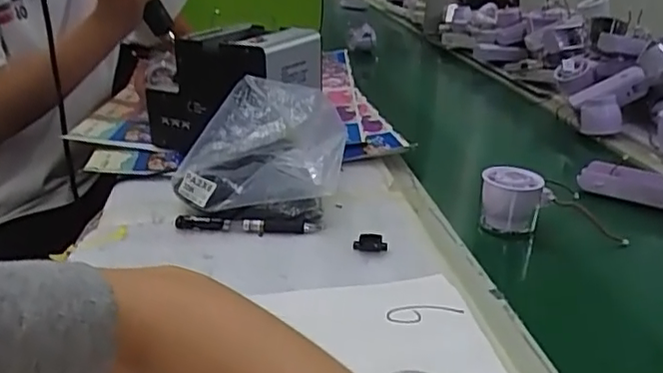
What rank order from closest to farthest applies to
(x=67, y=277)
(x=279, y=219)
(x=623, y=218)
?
(x=67, y=277) < (x=279, y=219) < (x=623, y=218)

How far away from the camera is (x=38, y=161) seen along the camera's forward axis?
0.956m

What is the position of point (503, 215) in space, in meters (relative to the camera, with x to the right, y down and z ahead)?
(0.170, 0.029, 0.595)

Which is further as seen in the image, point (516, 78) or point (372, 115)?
point (516, 78)

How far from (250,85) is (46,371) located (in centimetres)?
41.7

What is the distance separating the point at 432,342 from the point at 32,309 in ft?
0.868

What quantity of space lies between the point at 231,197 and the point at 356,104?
44.2 cm

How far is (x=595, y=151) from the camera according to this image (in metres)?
0.865

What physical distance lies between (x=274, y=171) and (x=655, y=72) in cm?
58.9

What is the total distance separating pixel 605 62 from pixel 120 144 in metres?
0.734

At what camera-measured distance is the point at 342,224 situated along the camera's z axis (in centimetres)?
57.5

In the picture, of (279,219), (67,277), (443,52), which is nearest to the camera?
(67,277)

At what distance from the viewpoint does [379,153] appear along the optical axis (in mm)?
750

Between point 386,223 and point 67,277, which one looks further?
point 386,223

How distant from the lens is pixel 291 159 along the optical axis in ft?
1.942

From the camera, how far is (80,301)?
0.244m

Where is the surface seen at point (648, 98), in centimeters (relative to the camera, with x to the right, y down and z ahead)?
(45.7, -12.8, 87.2)

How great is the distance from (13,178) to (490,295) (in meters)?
0.801

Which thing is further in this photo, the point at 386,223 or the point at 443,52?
the point at 443,52

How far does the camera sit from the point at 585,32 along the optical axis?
1067mm

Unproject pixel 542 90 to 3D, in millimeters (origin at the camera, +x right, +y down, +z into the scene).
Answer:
(371, -169, 1061)

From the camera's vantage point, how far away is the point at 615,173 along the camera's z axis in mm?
665

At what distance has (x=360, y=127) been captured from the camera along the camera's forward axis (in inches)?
33.17
